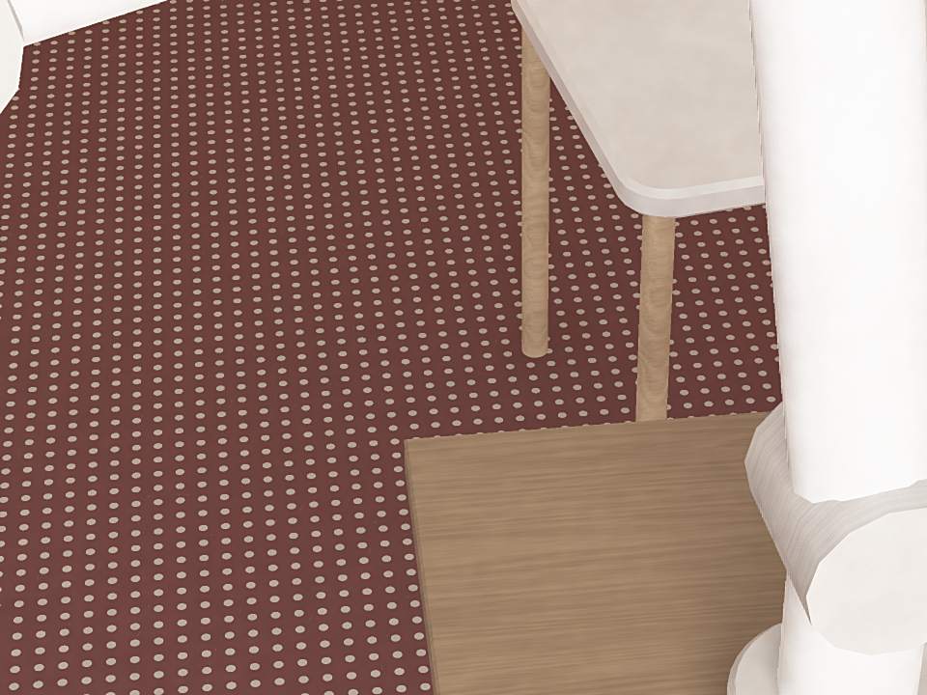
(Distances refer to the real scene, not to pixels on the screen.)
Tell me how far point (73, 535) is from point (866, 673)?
1.297 metres

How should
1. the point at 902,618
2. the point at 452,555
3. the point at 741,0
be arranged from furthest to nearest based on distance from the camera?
the point at 741,0 > the point at 452,555 > the point at 902,618

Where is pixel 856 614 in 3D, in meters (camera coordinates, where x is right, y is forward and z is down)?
(0.193, 1.197, 0.131)

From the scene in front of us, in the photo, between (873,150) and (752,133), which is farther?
(752,133)

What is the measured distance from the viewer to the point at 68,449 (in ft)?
8.226

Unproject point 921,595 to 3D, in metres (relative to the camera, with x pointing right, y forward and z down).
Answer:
(0.226, 1.198, 0.122)

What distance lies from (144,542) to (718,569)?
1.064 metres

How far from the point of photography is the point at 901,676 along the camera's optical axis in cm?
126.0

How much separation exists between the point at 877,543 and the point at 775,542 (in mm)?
78

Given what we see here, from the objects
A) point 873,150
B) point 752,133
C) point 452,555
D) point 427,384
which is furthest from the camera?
point 427,384

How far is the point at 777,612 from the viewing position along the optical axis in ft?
4.613

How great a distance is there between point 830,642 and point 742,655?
130 millimetres

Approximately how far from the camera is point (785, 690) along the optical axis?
1.291 m

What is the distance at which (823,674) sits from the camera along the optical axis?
125.6cm

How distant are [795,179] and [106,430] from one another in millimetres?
1560

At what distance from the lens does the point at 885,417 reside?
114.4cm

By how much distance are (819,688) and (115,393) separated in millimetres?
1433

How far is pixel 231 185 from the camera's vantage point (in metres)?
2.892

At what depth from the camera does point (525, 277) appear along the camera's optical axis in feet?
8.394

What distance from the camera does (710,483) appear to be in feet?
4.914

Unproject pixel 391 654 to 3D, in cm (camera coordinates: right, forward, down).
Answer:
(-6.7, 226.3, 28.6)

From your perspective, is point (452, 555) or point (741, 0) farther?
point (741, 0)
